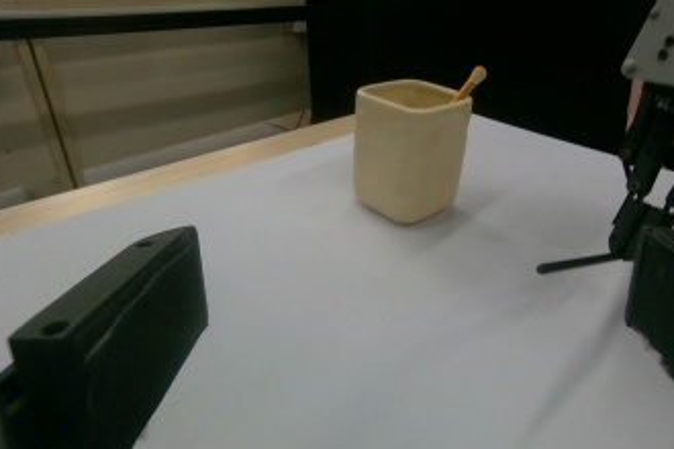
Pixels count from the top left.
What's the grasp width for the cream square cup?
about 9.8 cm
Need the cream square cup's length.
about 13.8 cm
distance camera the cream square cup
about 36.9 cm
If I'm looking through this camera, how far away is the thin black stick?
about 36.6 cm
